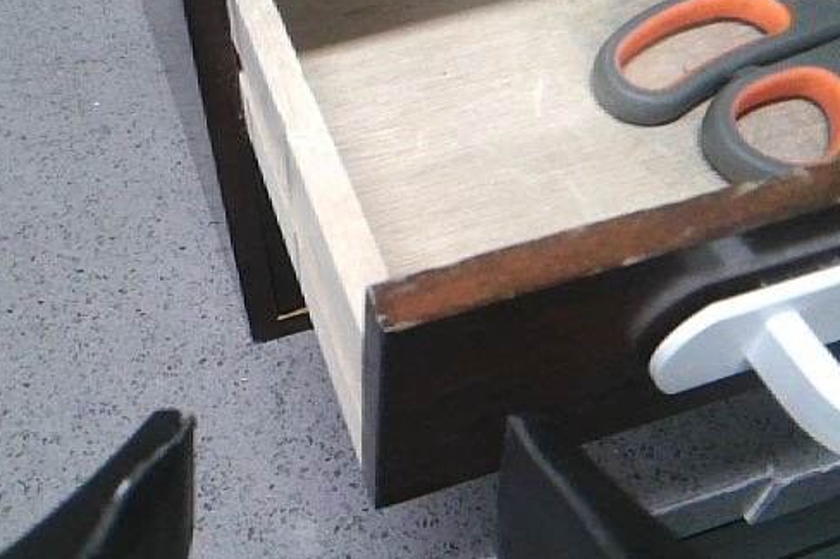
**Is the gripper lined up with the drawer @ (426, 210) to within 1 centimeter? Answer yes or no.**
No

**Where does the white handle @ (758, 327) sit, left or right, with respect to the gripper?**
Right

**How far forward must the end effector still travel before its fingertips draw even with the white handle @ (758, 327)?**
Approximately 4.7 centimeters

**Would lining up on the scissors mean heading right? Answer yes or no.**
Yes

